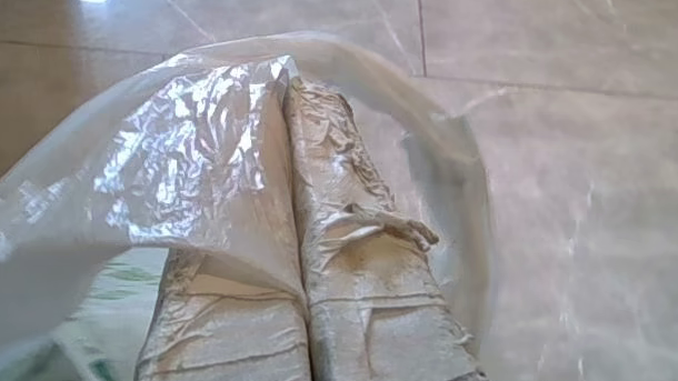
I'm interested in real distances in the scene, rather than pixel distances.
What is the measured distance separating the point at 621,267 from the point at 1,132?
2.725 feet

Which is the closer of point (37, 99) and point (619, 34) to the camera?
point (37, 99)

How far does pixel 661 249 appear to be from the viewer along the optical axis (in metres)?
0.964

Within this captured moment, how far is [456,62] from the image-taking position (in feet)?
3.824

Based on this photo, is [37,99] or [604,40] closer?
[37,99]

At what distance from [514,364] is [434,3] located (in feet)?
2.179

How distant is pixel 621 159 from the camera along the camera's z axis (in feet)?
3.478

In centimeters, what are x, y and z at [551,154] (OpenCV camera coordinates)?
(28.4, -5.1, 105.2)

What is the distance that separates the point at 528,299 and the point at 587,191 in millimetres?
205

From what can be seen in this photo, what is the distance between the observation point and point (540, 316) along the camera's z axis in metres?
0.880

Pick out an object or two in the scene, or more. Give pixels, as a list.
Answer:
- trash bag [79, 218]

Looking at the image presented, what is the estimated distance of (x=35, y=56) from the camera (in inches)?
42.28

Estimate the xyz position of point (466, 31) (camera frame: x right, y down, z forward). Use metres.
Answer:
(0.202, -0.263, 1.221)

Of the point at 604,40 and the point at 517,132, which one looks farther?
the point at 604,40

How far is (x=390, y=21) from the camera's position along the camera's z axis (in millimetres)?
1216

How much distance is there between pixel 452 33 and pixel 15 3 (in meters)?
0.744

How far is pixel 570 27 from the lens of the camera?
4.124ft

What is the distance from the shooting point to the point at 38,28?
1121 mm
